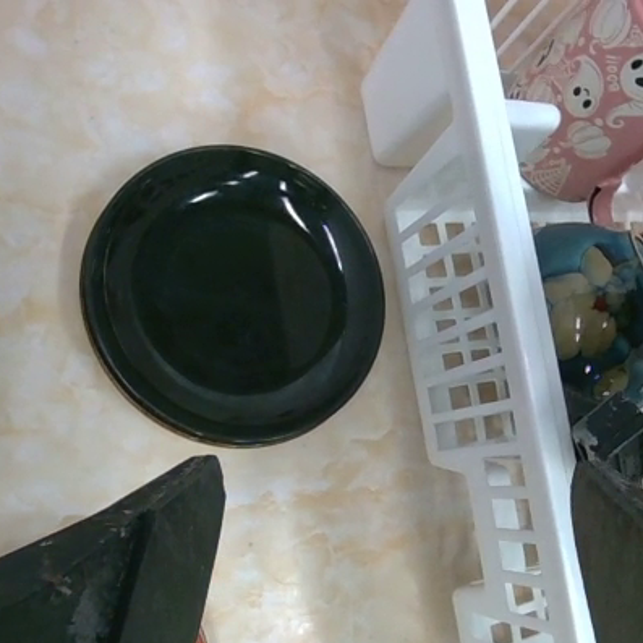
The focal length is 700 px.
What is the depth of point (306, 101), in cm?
40.8
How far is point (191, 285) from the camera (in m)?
0.349
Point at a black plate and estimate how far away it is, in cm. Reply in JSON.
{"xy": [232, 297], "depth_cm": 35.7}
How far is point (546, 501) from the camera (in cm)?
26.9
